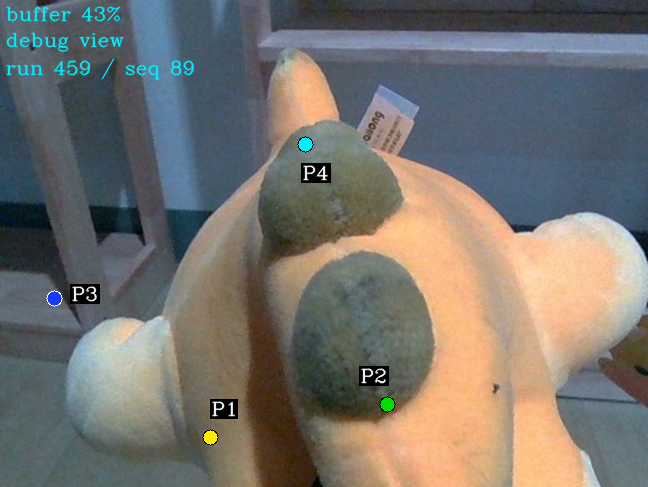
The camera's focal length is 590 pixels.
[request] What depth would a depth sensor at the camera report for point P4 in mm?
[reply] About 81 millimeters.
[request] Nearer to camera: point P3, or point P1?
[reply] Point P1.
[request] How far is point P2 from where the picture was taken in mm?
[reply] About 66 millimeters.
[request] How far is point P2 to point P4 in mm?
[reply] About 36 millimeters.
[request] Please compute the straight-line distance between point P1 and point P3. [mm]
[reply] About 999 millimeters.
